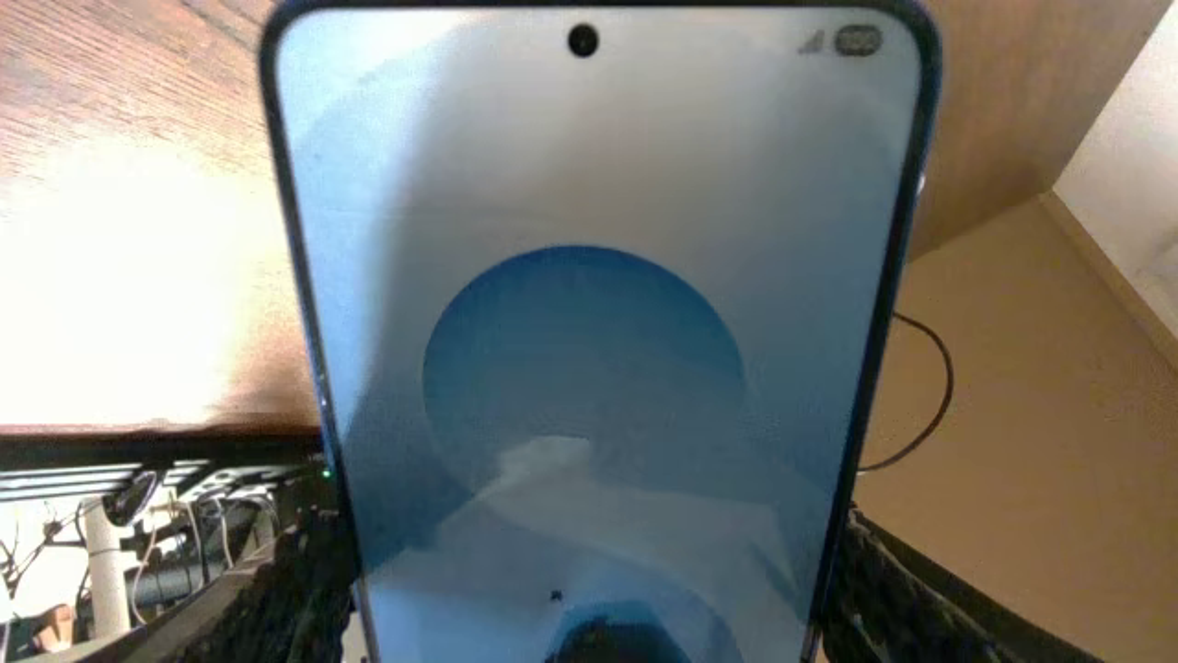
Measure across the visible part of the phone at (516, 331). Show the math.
True span ≈ 7.3 cm
Edges: (308, 331), (886, 331)
Span in pixels = 886 - 308 = 578 px
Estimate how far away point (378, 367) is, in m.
0.078
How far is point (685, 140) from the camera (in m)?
0.066
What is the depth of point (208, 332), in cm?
33.3
